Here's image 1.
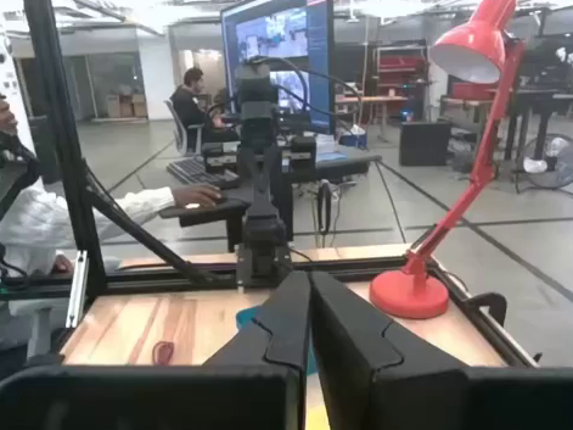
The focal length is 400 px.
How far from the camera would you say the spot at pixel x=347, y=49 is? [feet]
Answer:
Depth: 15 ft.
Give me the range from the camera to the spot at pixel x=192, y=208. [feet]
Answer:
Approximately 4 ft.
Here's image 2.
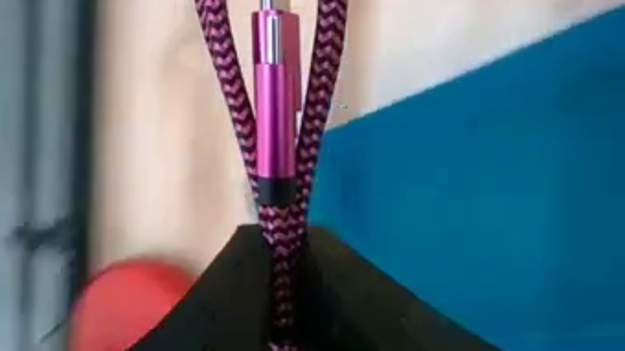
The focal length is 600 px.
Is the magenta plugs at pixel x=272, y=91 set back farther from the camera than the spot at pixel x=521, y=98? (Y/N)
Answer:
N
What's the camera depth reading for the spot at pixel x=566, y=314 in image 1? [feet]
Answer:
Depth: 7 ft.
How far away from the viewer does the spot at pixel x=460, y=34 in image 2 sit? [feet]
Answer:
Its depth is about 1 ft.
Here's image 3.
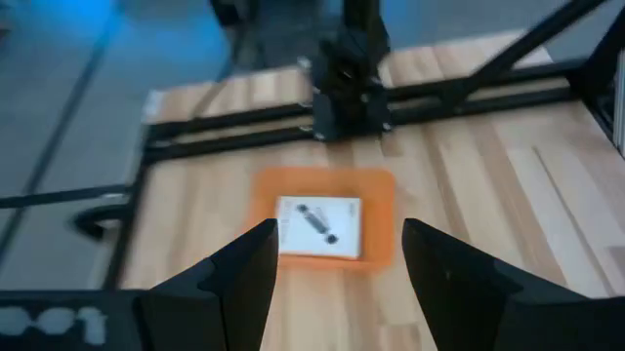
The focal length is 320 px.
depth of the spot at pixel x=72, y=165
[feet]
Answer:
It's 6 ft away.
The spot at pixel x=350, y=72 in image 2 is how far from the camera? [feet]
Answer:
Its depth is about 1 ft.
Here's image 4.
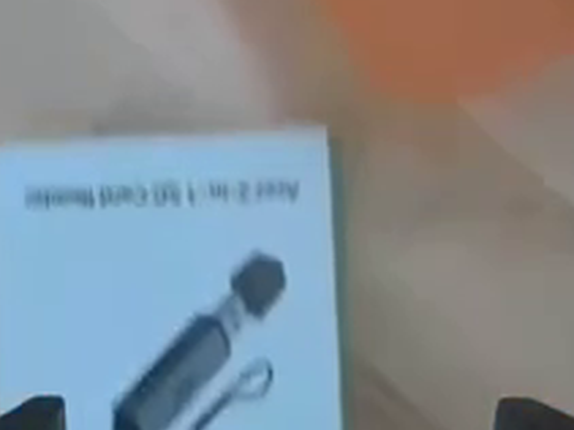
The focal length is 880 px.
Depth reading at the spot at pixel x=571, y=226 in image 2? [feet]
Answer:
Around 1 ft.
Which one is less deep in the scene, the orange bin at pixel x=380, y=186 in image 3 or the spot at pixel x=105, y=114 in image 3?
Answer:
Looks like the orange bin at pixel x=380, y=186 in image 3.
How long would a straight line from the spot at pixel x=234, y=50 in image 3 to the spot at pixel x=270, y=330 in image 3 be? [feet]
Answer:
About 7 ft apart.
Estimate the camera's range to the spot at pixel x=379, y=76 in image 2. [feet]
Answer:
That's 1 ft.
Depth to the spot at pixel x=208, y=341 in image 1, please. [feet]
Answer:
2 ft, roughly.
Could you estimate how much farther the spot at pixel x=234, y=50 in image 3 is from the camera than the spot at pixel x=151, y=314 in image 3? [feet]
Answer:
Around 7 ft deeper.
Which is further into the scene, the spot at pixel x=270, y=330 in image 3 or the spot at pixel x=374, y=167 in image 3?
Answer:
That would be the spot at pixel x=374, y=167 in image 3.
